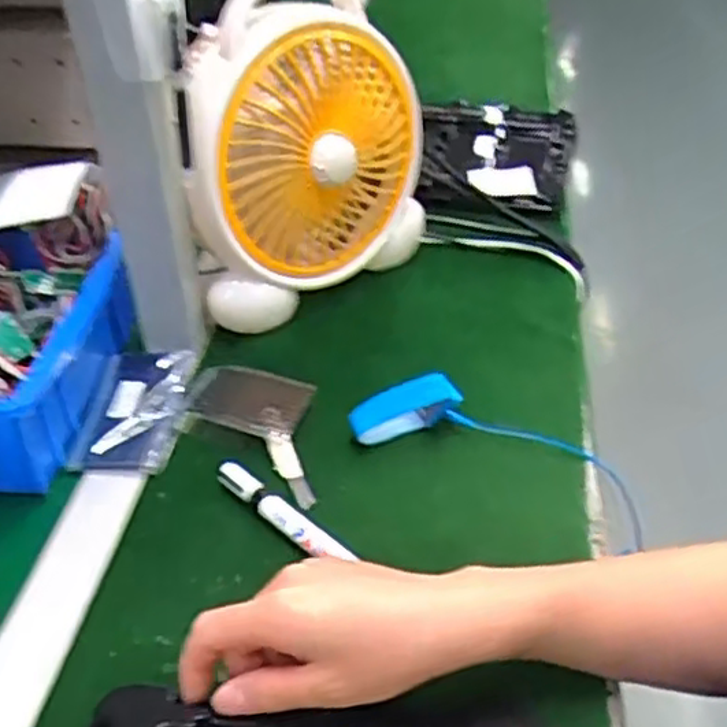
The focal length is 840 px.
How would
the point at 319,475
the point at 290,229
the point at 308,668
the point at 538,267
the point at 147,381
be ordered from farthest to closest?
the point at 538,267 → the point at 290,229 → the point at 147,381 → the point at 319,475 → the point at 308,668

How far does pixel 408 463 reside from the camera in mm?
574

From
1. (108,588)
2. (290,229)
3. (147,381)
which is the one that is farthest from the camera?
(290,229)

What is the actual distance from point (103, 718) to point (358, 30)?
48.3cm

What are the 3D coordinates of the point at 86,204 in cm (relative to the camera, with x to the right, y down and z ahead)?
(-19.8, -11.4, 61.1)

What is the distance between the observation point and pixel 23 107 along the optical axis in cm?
65.8

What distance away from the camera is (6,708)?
44.1 cm

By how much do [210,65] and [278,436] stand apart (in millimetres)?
259

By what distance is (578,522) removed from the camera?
0.522m

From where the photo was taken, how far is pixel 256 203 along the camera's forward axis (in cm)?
63.1

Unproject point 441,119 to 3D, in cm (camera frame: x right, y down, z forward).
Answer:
(8.6, -26.9, 93.0)

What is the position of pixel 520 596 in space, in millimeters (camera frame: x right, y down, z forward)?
(77, 114, 407)

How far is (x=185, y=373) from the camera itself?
623mm

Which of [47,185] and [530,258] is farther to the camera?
[530,258]

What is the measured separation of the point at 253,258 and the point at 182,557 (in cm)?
24.2

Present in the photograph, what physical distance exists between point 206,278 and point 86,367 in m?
0.153

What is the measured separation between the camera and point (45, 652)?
469 millimetres

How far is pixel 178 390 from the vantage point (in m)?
0.612

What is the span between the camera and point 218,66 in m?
0.586

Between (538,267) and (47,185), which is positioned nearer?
(47,185)

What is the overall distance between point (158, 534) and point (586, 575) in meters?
0.261

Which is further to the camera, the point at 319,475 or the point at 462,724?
the point at 319,475

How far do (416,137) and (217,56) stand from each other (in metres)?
0.196
